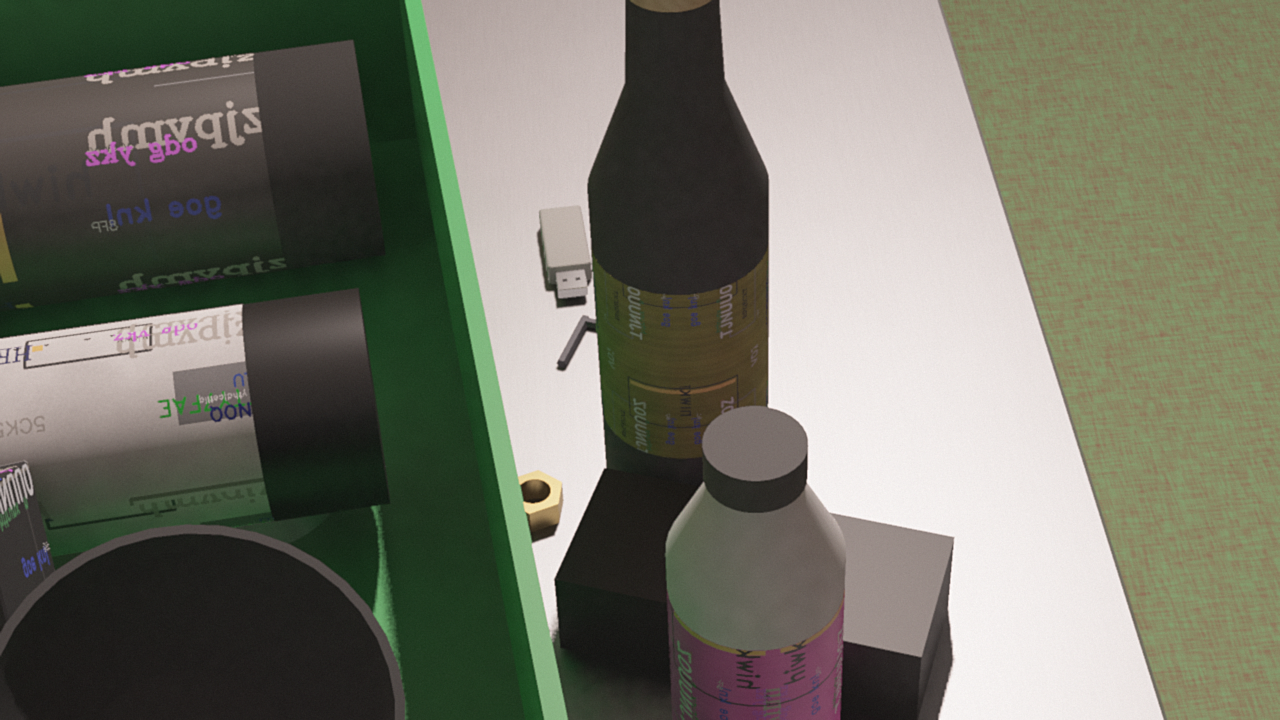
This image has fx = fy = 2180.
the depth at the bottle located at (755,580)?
About 62.0 centimeters
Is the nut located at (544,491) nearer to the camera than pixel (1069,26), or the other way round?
The nut located at (544,491)
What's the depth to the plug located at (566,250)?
About 89.2 centimeters
